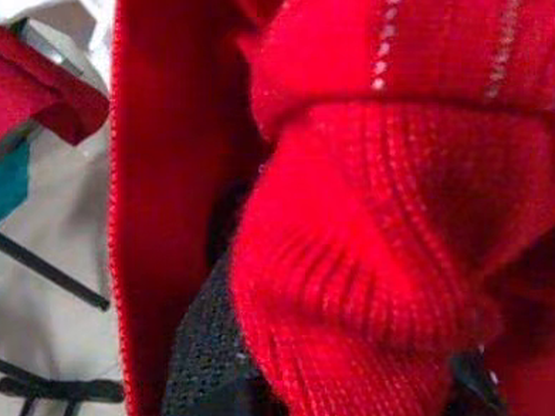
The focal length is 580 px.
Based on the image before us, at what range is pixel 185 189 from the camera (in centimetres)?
8.3

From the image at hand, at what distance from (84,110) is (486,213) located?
1.711ft

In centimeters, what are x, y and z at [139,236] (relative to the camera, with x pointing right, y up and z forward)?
(-1.8, -0.4, 7.6)

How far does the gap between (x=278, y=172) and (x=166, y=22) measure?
0.031 m

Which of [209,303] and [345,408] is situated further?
[209,303]

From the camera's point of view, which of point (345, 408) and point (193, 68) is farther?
point (193, 68)

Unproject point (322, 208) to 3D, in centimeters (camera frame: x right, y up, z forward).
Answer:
(0.4, 0.0, 4.9)

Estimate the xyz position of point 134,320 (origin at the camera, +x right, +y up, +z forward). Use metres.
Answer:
(-0.018, -0.014, 0.071)

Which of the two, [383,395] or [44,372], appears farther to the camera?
[44,372]

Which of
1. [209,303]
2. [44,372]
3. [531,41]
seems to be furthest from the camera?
[44,372]

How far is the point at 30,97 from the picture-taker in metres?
0.489

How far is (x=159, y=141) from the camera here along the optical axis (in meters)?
0.078

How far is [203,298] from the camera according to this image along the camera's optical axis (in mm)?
77

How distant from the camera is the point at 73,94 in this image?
507 mm

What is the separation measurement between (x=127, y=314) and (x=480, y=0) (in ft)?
0.171

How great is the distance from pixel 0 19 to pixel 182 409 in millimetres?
386

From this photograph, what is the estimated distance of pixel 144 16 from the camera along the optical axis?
0.228ft

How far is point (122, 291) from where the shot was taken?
0.232ft

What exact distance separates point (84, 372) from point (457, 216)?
1.156 metres

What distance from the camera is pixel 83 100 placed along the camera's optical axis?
51.5cm

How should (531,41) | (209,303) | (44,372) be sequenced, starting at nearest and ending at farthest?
(531,41) < (209,303) < (44,372)

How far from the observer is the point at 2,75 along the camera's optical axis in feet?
1.577
